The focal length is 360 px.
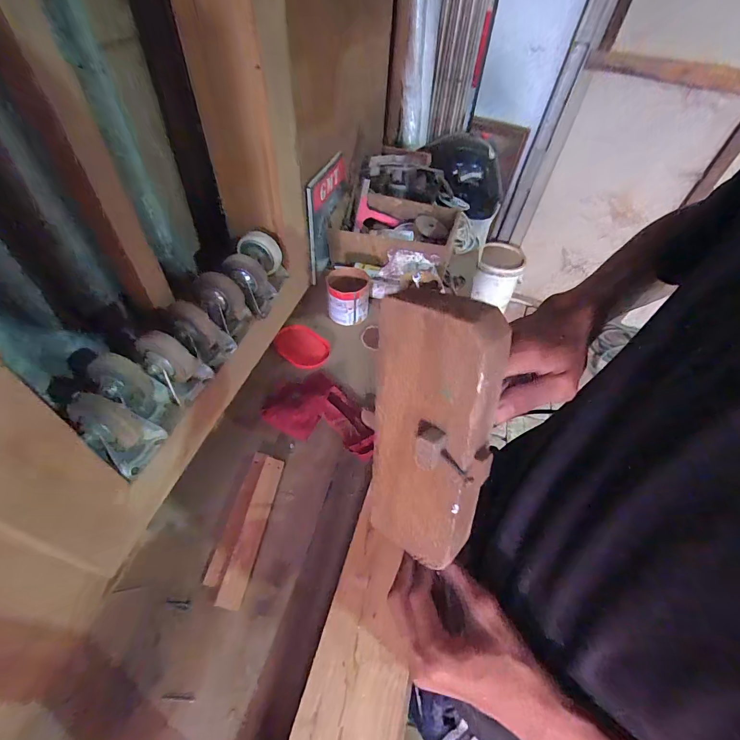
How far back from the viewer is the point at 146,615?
511 mm

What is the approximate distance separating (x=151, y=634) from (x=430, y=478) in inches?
20.53

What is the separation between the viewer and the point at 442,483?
22.5 cm

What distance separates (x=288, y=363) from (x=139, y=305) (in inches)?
13.31

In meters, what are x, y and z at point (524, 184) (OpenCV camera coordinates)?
(0.771, -0.927, 1.827)

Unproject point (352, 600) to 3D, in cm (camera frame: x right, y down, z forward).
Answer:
(-2.4, 31.9, 50.5)

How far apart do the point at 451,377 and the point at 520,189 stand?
2.012 m

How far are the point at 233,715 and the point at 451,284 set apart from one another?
997mm

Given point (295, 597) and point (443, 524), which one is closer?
point (443, 524)

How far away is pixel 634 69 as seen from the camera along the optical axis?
4.765 ft

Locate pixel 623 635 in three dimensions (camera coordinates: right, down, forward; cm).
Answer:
(15.9, 16.6, 22.8)

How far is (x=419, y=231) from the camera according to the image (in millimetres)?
1067

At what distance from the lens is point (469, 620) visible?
0.903 ft

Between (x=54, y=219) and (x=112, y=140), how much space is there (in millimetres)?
131

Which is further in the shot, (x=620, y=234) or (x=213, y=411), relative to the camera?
(x=620, y=234)

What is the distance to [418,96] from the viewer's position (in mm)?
1489

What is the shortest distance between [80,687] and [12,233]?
56.5 cm

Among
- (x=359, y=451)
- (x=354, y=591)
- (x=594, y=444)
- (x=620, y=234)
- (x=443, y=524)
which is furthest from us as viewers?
(x=620, y=234)

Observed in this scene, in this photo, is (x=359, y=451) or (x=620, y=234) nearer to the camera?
(x=359, y=451)

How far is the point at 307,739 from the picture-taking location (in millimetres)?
410

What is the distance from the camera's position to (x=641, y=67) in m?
1.436

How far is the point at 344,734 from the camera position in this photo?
41.5cm

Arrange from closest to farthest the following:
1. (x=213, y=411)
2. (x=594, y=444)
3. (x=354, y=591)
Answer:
(x=594, y=444) < (x=354, y=591) < (x=213, y=411)
